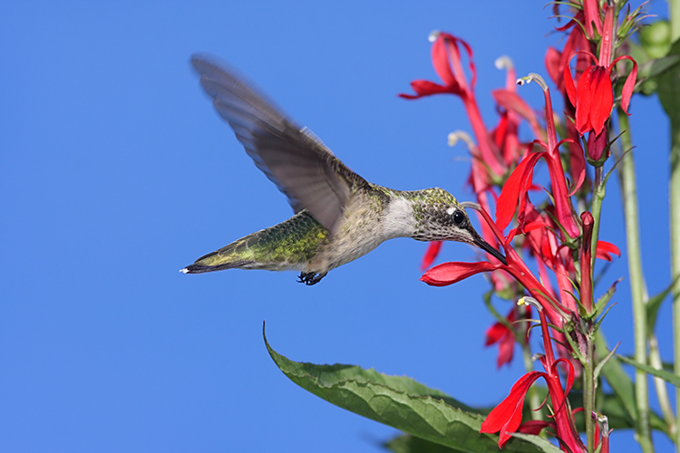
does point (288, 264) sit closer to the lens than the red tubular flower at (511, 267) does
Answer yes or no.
No
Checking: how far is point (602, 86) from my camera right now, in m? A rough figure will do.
Around 0.25 meters
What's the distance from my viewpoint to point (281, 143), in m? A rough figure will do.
Around 0.30 meters
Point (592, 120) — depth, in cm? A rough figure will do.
Around 25 centimeters
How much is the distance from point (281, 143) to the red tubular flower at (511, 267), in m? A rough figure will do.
Around 0.08 meters
